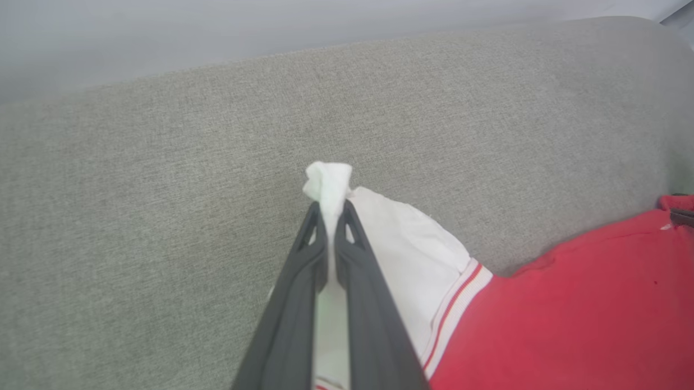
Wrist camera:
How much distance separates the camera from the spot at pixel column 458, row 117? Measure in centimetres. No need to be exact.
24 cm
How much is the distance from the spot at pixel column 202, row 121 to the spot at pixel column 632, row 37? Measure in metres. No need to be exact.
0.56 m
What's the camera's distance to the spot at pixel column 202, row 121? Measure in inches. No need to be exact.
8 in
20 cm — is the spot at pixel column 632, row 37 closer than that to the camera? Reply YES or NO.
NO
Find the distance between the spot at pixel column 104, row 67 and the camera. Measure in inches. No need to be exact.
13 in
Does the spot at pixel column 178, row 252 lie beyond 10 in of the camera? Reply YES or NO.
NO
